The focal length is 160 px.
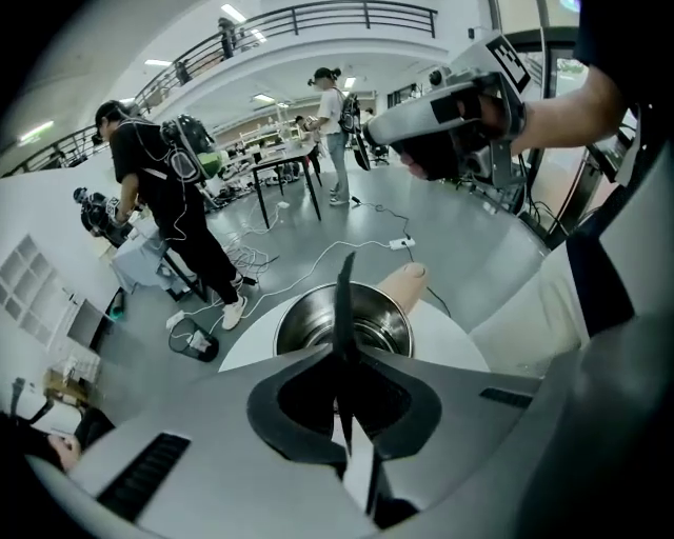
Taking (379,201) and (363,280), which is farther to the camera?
(379,201)

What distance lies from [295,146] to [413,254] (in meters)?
2.113

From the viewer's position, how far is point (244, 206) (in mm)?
2803

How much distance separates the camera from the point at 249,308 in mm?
1192

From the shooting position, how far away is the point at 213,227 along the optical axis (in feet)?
7.870

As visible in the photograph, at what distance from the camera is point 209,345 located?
903 mm

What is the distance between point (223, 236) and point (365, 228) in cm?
206.7

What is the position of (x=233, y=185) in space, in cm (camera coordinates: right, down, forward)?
(-277.5, -216.7, 355.0)

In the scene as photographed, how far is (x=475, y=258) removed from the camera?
126.0 centimetres

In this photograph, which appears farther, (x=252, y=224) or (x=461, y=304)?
(x=252, y=224)

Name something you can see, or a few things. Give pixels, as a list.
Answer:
- kettle (303, 330)

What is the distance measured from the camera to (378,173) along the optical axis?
3167 millimetres

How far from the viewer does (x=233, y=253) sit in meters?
1.754

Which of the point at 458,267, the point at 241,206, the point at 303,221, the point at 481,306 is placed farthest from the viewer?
the point at 241,206

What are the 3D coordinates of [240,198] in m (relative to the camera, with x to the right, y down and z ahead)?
(-2.277, -1.615, 3.259)

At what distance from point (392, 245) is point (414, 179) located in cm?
221.2

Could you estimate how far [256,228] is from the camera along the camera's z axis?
207.7 cm

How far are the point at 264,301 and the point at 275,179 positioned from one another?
11.464ft
